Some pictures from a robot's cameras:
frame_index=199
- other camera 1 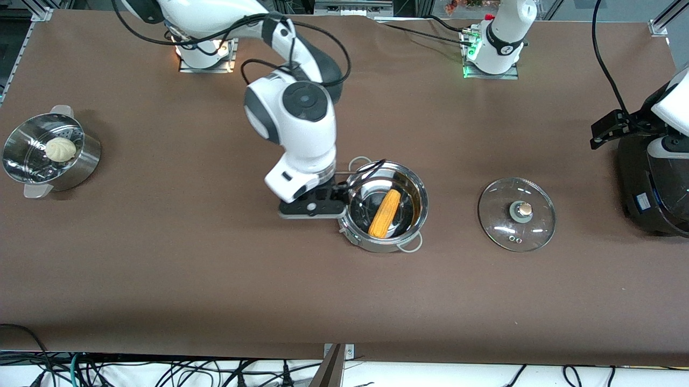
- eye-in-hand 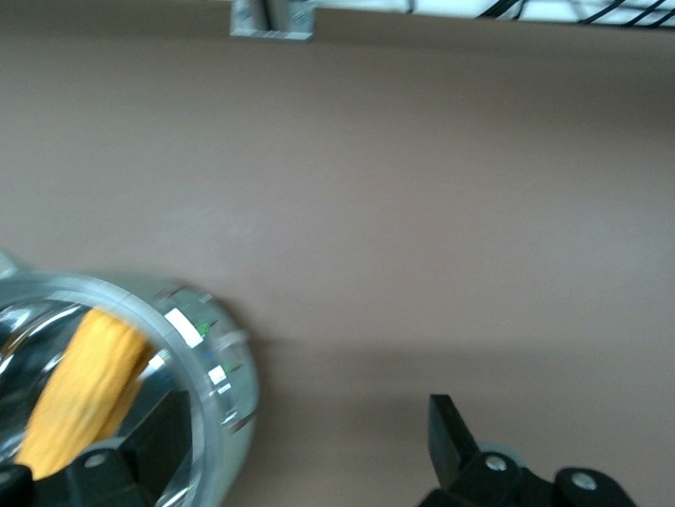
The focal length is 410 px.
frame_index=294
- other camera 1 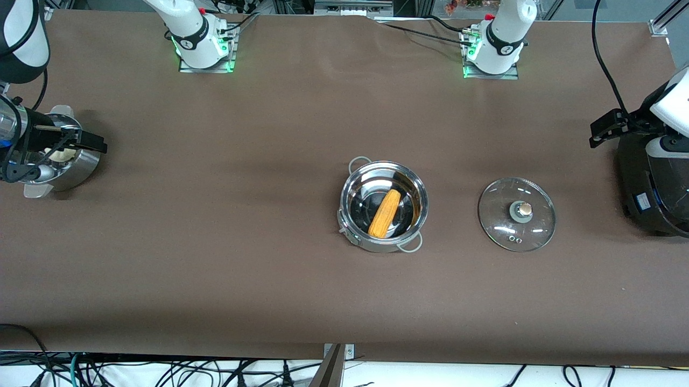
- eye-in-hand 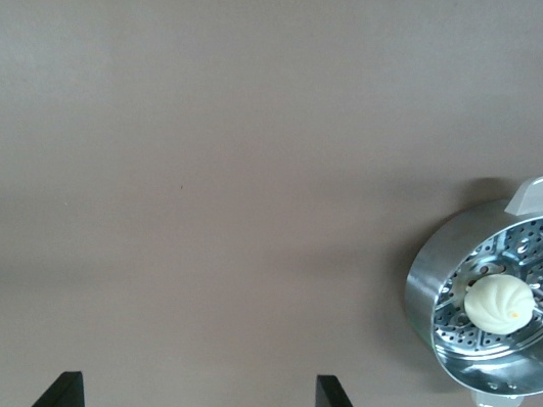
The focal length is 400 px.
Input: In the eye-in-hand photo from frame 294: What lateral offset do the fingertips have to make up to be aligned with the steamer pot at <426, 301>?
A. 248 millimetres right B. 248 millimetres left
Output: A
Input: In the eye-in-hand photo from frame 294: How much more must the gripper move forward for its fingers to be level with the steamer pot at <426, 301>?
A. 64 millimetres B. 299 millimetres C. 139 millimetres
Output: B
